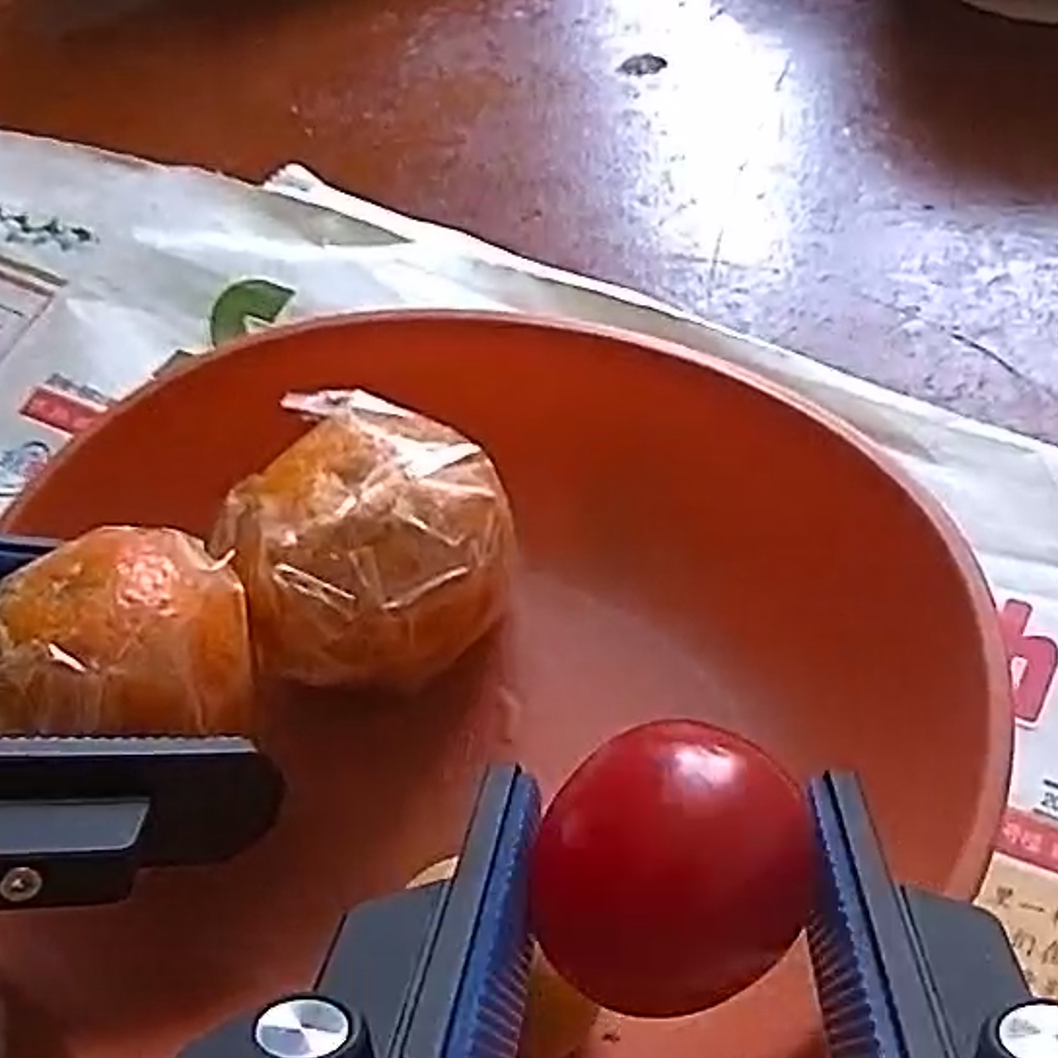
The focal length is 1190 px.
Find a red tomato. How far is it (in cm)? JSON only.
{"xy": [677, 848], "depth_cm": 10.5}
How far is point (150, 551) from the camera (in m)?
0.147
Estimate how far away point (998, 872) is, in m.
0.154
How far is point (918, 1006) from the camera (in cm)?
8.3
